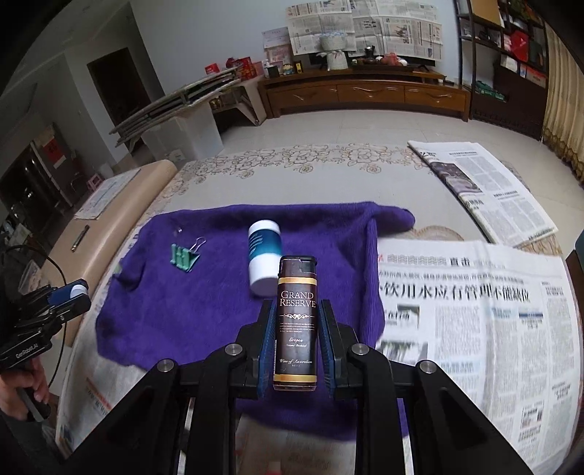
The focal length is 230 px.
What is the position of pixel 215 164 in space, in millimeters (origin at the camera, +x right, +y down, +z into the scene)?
(-184, -193, 461)

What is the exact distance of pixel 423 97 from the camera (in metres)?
1.299

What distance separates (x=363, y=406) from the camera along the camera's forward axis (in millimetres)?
53

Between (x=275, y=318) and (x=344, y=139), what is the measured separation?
144.2 cm

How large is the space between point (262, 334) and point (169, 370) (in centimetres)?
4.1

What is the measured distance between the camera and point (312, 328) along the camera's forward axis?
0.364ft

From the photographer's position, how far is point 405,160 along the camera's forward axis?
0.326 metres

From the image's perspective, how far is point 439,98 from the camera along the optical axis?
1.244 m

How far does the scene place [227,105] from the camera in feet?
5.552

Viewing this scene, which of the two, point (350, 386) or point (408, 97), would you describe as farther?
point (408, 97)

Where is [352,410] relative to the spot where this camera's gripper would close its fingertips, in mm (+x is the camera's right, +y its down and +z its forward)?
(42, 87, 8)

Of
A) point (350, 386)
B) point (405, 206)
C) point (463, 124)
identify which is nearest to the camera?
point (350, 386)

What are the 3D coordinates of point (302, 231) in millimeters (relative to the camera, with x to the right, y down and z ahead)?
(7, -20, 256)

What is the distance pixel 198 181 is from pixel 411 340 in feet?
1.513

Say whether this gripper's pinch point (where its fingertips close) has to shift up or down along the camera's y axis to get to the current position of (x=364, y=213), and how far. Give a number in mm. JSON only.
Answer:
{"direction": "up", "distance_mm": 72}

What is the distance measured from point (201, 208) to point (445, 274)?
1.213 ft

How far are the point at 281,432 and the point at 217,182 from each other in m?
0.409

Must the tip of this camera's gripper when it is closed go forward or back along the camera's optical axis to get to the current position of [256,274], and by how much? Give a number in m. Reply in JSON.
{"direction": "forward", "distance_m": 0.069}

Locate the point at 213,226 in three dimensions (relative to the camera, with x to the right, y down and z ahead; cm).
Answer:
(-11.2, -3.1, 28.9)

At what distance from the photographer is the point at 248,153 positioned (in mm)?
450

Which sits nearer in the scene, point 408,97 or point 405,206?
point 405,206

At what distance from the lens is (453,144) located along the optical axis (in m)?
0.340

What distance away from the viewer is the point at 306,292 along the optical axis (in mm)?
122

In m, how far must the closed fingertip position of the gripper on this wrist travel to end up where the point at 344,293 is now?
0.086

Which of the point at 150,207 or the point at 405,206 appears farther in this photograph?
the point at 150,207

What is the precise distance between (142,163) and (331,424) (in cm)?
328.5

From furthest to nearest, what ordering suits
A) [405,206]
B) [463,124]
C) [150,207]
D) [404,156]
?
[463,124]
[150,207]
[404,156]
[405,206]
